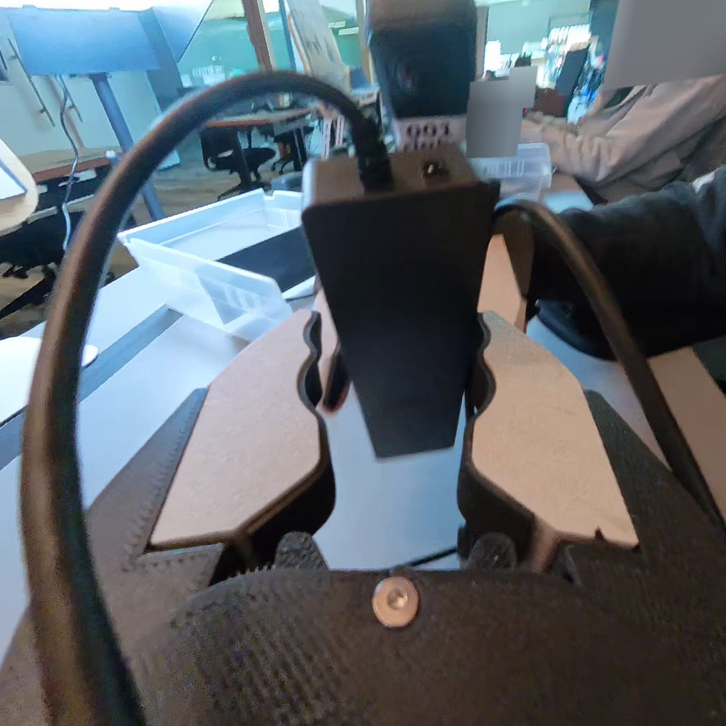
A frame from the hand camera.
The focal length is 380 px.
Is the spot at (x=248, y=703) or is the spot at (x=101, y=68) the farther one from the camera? I'd go with the spot at (x=101, y=68).
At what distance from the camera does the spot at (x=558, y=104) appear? Approximately 237.5 cm.
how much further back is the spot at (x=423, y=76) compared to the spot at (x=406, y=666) It's 11.1 cm farther away.
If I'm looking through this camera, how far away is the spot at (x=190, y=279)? Estimated at 42.0 cm.
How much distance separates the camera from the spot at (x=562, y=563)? Somewhere near 6.0 cm.
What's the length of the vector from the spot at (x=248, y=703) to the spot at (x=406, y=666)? Close to 1.7 cm.
